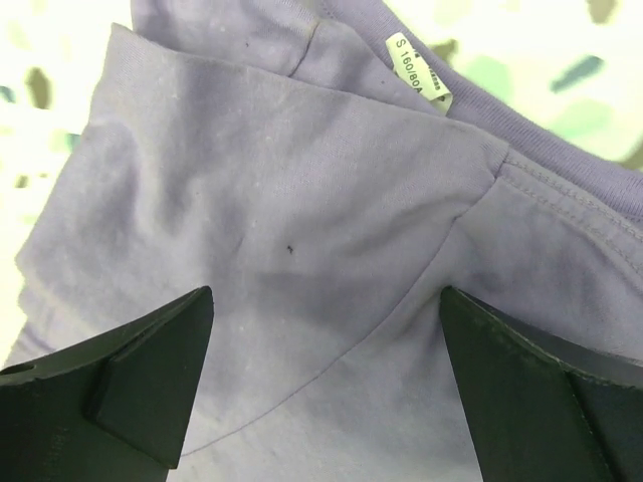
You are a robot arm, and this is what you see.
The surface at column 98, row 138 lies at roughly 0.17 meters from the camera.
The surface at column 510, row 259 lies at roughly 0.13 meters from the camera.
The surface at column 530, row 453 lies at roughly 0.08 meters from the camera.
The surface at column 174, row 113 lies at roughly 0.16 meters from the camera.
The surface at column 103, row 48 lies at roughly 0.16 meters from the camera.
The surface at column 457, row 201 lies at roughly 0.13 meters from the camera.
